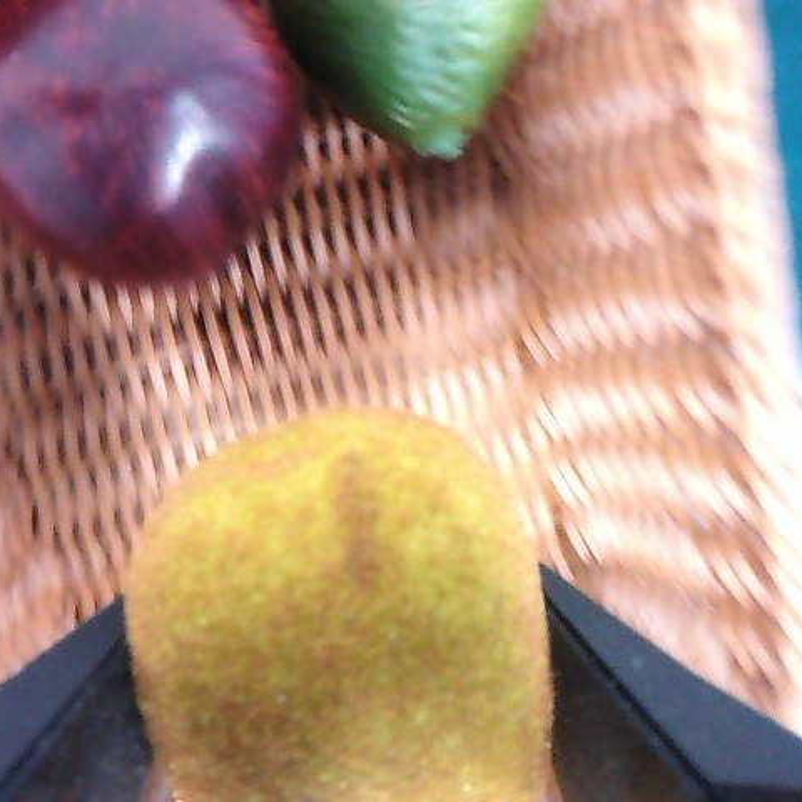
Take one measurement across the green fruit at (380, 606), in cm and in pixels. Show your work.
Physical span ≈ 4.9 cm
Edge pixels: (127, 606), (542, 606)
Apparent span = 542 - 127 = 415 px
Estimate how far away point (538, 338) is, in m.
0.189
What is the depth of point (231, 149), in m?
0.142
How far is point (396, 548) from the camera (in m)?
0.084
